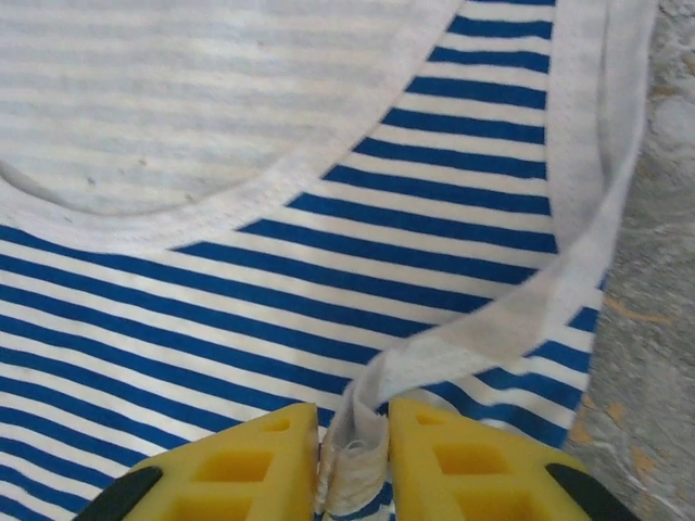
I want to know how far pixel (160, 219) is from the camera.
128 mm.
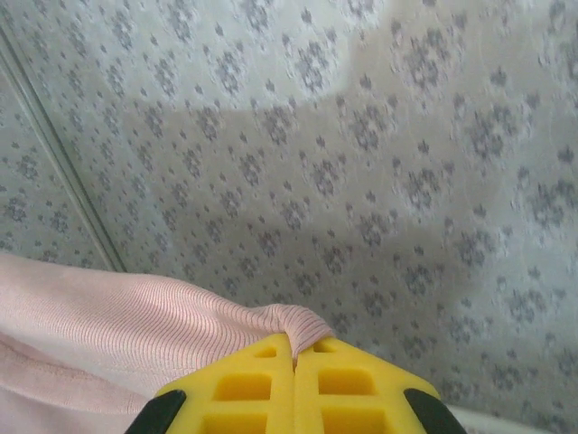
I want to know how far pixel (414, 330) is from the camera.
491 mm.
